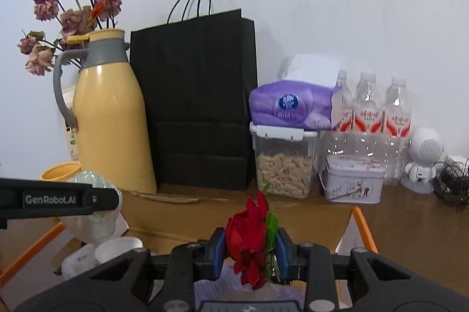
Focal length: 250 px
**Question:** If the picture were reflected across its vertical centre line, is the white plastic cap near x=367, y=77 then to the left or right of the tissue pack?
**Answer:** Left

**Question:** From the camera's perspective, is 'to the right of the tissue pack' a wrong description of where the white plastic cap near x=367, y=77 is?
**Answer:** No

